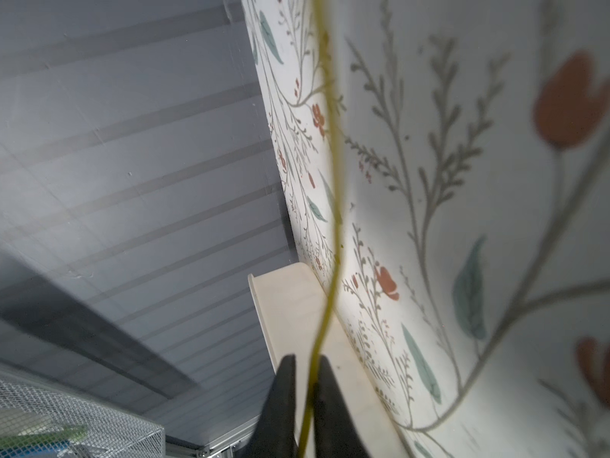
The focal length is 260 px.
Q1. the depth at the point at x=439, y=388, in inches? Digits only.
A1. 4.0

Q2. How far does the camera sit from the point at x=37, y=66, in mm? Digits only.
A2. 180

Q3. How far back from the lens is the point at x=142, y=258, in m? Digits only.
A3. 0.313

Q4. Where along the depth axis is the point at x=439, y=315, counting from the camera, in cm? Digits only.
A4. 8.3

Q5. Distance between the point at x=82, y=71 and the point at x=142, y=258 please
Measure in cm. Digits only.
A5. 19.2

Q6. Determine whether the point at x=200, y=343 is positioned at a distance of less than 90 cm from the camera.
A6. yep

